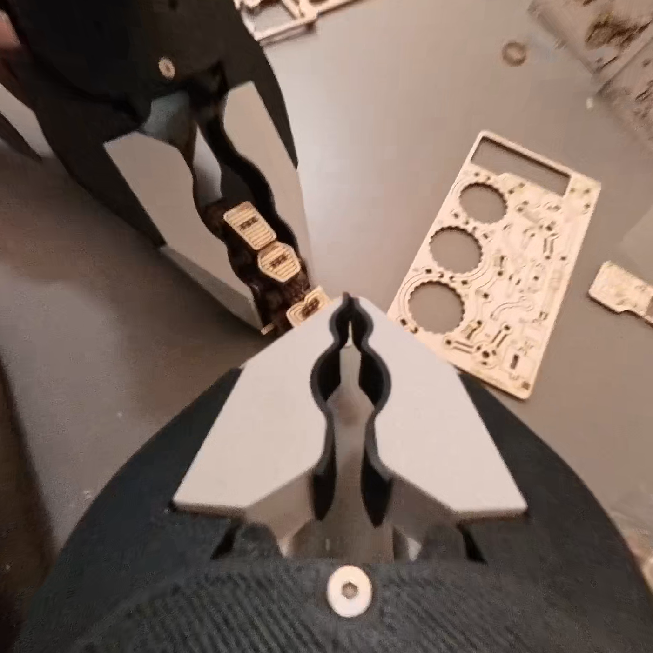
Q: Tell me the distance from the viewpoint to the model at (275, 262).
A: 0.180 meters
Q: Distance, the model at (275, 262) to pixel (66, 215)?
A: 0.146 meters
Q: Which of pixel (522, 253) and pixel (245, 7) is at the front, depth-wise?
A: pixel (522, 253)
